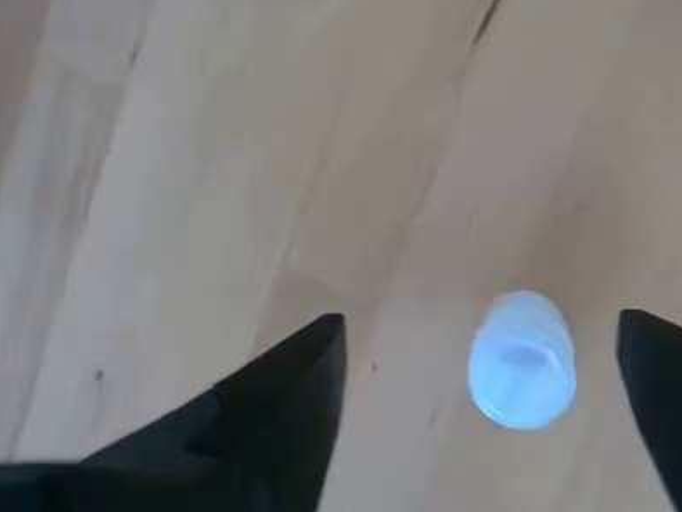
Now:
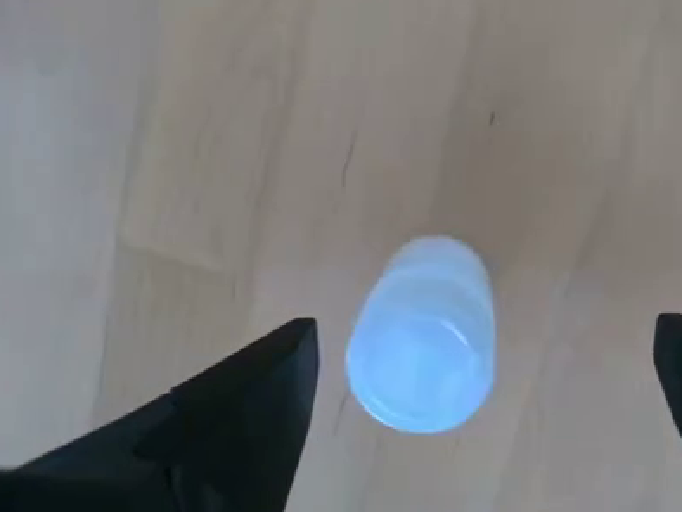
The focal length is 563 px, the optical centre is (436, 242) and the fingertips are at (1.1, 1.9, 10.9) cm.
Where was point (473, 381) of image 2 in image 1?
[557, 394]
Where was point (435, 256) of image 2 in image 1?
[528, 305]
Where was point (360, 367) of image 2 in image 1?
[479, 375]
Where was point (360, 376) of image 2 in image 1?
[480, 385]
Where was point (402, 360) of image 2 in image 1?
[509, 373]
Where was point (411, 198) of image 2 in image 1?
[510, 259]
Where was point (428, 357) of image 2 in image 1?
[526, 373]
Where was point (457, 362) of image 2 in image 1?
[547, 379]
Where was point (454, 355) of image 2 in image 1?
[545, 374]
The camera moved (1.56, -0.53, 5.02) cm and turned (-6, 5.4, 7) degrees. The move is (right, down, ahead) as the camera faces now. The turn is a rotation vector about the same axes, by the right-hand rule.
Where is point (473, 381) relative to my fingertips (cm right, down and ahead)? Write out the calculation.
Same point in image 1: (557, 394)
Lens distortion: small
With the camera's turn undone = (557, 394) rotated by (6, -5.4, -7) degrees = (514, 318)
Parallax in y = 318 - 381 = -63 px
Pixels from centre = 318 - 242 = 76 px
Depth = (focal length * move down - pixels from centre * move ahead) / parallax = (563 * (-0.53) - 76 * 5.02) / (-63) = (-298.39 - 381.52) / (-63) = -679.91 / (-63) = 10.8 cm
Right of the camera = (x - centre x) * depth / focal length = (473 - 436) * 10.8 / 563 = 0.7 cm
Down from the camera = (y - centre y) * depth / focal length = (381 - 242) * 10.8 / 563 = 2.7 cm
From the fingertips = (right, down, depth) - fingertips = (0.7, 2.7, 10.8) - (1.1, 1.9, 10.9) = (-0.4, 0.8, -0.1) cm
Would the fingertips close on that exact spot? yes
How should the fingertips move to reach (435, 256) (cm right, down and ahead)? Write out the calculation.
Same point in image 1: (528, 305)
Lens distortion: small
With the camera's turn undone = (528, 305) rotated by (6, -5.4, -7) degrees = (477, 237)
Parallax in x = 477 - 435 = 42 px
Pixels from centre = 477 - 436 = 41 px
Depth = (focal length * move right - pixels from centre * move ahead) / parallax = (563 * 1.56 - 41 * 5.02) / 42 = (878.28 - 205.82) / 42 = 672.46 / 42 = 16.0 cm
Right of the camera = (x - centre x) * depth / focal length = (435 - 436) * 16.0 / 563 = 0.0 cm
Down from the camera = (y - centre y) * depth / focal length = (256 - 242) * 16.0 / 563 = 0.4 cm
From the fingertips = (right, down, depth) - fingertips = (0.0, 0.4, 16.0) - (1.1, 1.9, 10.9) = (-1.1, -1.5, 5.1) cm
Would the fingertips close on that exact spot? no
